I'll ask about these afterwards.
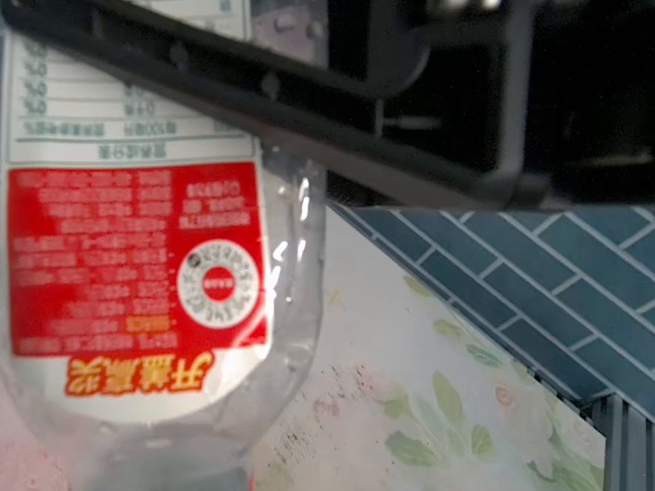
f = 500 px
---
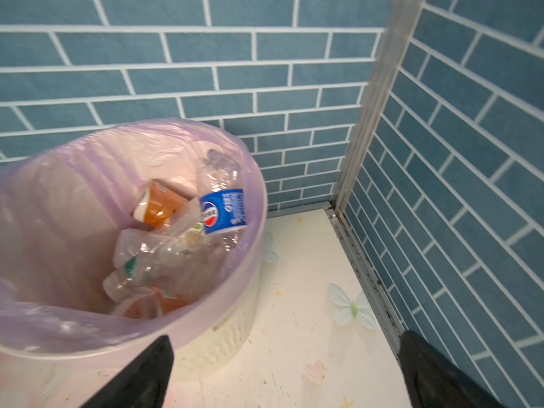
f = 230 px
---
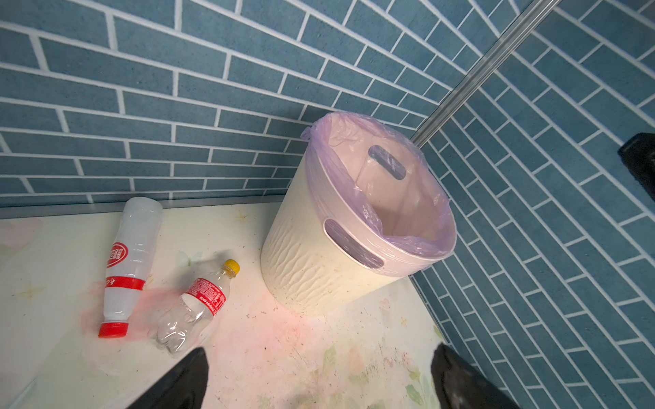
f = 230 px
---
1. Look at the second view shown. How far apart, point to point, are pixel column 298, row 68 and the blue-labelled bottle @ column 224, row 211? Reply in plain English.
Just about 271 millimeters.
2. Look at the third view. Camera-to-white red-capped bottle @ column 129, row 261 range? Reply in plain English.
It's 350 millimeters away.
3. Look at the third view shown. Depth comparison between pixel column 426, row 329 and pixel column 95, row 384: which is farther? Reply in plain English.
Pixel column 426, row 329, by depth.
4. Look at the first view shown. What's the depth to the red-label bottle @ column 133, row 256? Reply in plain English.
86 millimeters.
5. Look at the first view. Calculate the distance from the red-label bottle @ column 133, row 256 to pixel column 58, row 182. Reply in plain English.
My estimate is 19 millimeters.
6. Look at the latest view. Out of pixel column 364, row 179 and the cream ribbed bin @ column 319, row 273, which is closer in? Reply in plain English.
It's the cream ribbed bin @ column 319, row 273.
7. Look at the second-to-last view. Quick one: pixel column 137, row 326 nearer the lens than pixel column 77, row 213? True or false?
True
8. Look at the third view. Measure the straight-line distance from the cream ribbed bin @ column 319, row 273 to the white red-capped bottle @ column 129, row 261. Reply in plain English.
approx 291 millimeters
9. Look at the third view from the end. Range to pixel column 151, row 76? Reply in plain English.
It's about 79 millimeters away.
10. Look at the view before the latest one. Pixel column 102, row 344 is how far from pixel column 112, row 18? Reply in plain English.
Best guess: 357 millimeters.
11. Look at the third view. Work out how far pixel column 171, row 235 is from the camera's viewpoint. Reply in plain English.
About 443 millimeters from the camera.
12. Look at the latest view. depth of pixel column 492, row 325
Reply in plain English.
I'd estimate 617 millimeters.
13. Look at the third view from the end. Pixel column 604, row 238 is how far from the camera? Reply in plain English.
I'd say 606 millimeters.
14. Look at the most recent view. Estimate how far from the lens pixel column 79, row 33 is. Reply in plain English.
Approximately 243 millimeters.
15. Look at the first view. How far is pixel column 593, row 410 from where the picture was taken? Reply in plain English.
Approximately 692 millimeters.
